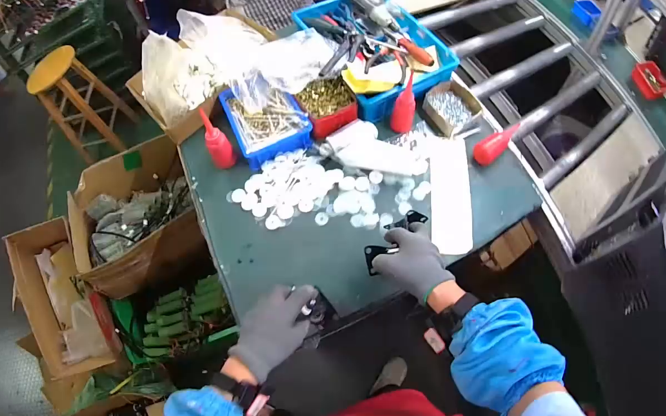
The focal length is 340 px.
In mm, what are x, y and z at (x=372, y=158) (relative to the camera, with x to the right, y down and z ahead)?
(83, -100, 696)

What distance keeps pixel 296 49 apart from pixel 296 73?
0.262ft

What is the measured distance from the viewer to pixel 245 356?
0.405 m

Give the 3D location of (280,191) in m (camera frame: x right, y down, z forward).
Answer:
(-0.106, -0.032, 0.684)

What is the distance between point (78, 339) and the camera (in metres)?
0.769

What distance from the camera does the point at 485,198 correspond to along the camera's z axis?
68.5 cm

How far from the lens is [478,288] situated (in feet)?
3.795

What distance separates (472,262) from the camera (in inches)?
42.20

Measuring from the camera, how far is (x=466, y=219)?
66.4cm

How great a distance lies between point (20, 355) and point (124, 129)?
142.7cm

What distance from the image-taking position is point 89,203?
885mm

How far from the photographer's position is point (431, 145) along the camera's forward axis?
73.0 centimetres

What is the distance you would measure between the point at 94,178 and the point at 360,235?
806mm

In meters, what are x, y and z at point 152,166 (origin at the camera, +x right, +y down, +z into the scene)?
(-0.597, -0.132, 1.018)

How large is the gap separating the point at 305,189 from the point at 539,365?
52.7 centimetres

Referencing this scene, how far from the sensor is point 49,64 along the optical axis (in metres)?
1.007

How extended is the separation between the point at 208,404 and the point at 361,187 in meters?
0.483
